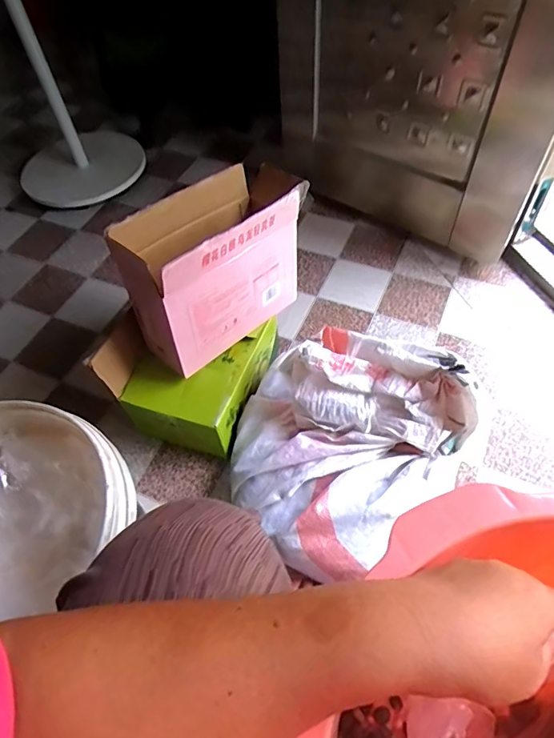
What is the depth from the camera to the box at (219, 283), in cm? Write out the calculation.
Edges: (120, 276), (308, 182)
Actual size across the line of sight ≈ 36.5 cm
Size in the image = sqrt((308 - 120)^2 + (276 - 182)^2) = 210 px
Focal length ≈ 470 px
Distance from the camera = focal length * actual size / size in the image = 470 * 36.5 / 210 = 81.7 cm
